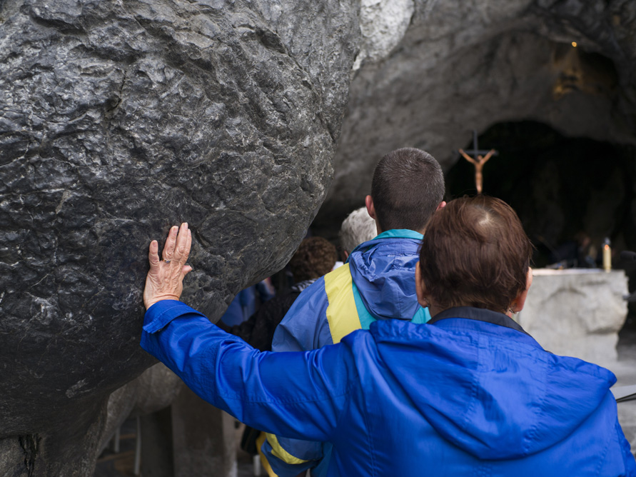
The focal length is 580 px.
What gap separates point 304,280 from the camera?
2.31 m

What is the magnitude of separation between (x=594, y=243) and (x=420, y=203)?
9.79 m

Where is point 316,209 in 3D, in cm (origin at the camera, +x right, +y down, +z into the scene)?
(0, -9, 181)

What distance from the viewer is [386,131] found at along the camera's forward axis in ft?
20.0

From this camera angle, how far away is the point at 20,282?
126 cm

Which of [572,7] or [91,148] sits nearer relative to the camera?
[91,148]

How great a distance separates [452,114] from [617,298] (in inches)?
103

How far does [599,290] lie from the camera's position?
5.54 metres

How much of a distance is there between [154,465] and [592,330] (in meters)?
4.19

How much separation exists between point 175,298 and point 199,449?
2.19 metres

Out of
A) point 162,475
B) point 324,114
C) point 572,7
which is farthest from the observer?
point 572,7

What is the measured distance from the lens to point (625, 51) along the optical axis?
5589mm

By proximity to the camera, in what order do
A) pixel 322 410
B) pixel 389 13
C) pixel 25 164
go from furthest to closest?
pixel 389 13
pixel 25 164
pixel 322 410

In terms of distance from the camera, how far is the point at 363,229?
195cm

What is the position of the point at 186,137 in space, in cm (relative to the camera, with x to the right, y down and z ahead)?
(-30, -23, 135)

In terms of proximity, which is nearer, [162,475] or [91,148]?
[91,148]

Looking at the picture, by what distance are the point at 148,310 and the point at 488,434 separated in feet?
2.41

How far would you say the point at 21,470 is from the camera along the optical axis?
1.67 meters

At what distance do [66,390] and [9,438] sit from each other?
1.10ft

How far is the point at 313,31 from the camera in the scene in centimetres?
163

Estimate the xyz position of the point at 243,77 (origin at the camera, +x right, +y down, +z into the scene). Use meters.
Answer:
(-0.19, -0.40, 1.44)

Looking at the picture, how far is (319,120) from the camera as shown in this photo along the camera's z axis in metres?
1.69

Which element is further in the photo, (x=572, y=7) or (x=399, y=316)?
(x=572, y=7)
